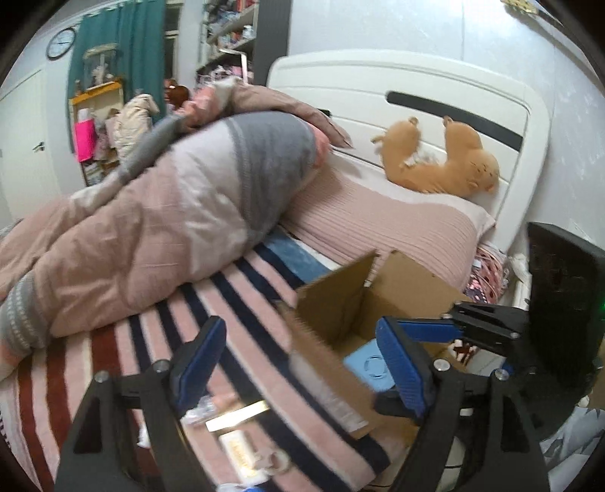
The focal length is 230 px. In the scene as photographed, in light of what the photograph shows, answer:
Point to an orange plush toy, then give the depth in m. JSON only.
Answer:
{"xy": [445, 177], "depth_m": 0.575}

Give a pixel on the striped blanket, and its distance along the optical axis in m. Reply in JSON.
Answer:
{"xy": [125, 341], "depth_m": 0.321}

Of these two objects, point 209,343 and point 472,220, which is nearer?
point 209,343

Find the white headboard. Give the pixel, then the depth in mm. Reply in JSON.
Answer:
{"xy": [340, 87], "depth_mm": 828}

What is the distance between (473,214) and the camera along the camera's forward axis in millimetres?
498

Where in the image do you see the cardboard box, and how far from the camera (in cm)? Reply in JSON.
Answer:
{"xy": [340, 303], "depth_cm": 30.4}

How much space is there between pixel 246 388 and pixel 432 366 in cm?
30.4

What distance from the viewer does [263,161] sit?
1.494 feet

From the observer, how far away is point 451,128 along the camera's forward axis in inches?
19.95

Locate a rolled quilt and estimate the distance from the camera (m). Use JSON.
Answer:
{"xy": [151, 227], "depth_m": 0.355}

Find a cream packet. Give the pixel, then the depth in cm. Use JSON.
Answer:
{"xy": [238, 450], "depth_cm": 21.0}

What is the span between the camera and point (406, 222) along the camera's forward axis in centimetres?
51.9

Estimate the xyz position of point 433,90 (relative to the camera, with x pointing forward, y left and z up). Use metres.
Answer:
(0.542, -0.453, 0.566)

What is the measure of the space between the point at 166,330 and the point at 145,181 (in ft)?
0.930

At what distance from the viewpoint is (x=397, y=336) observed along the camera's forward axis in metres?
0.095

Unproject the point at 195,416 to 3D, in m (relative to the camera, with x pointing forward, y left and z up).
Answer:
(0.240, 0.146, -0.222)

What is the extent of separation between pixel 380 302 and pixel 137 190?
1.510ft

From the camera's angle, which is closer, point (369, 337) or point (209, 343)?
point (209, 343)

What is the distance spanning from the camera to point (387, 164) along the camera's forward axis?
73.4 centimetres

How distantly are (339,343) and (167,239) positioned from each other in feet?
1.149

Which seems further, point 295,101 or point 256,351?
point 295,101

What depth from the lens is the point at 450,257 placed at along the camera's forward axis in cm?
41.5

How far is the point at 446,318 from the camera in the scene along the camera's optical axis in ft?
0.490
